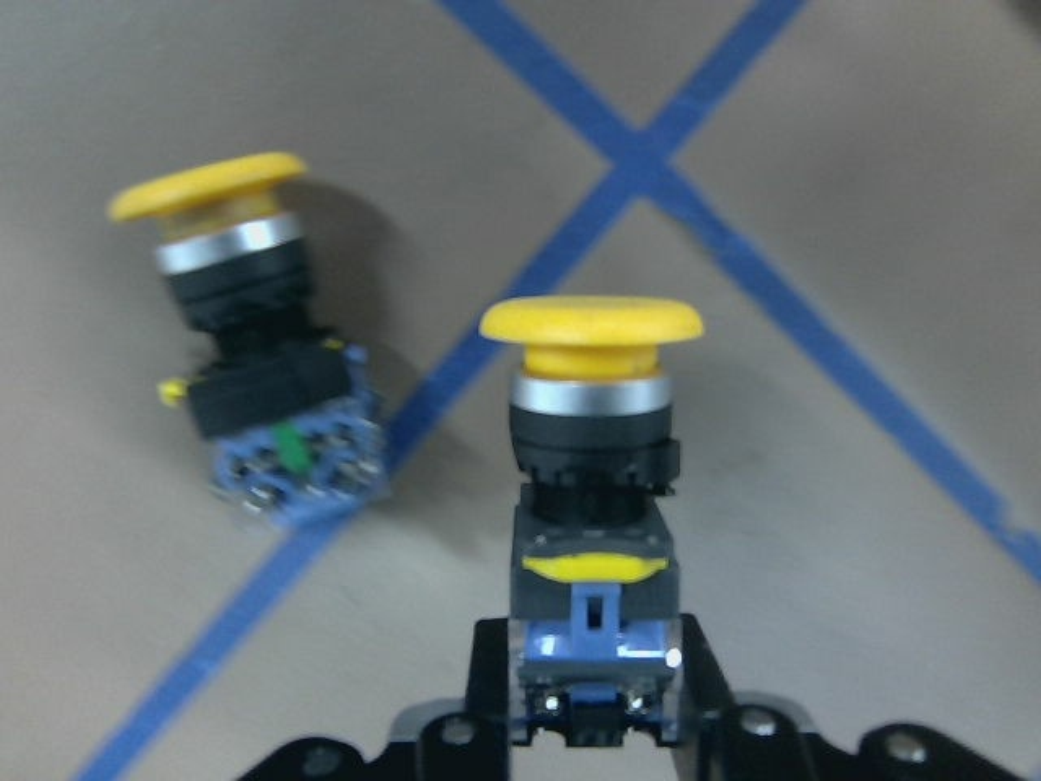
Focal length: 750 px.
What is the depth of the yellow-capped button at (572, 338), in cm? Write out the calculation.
Real size ≈ 3.4 cm
Edges: (495, 338), (690, 338)
Apparent size = 690 - 495 = 195 px
Depth = focal length · real size / apparent size = 750 · 3.4 / 195 = 13.1 cm
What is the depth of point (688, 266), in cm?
20.9
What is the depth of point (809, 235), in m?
0.211
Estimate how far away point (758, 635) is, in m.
0.239
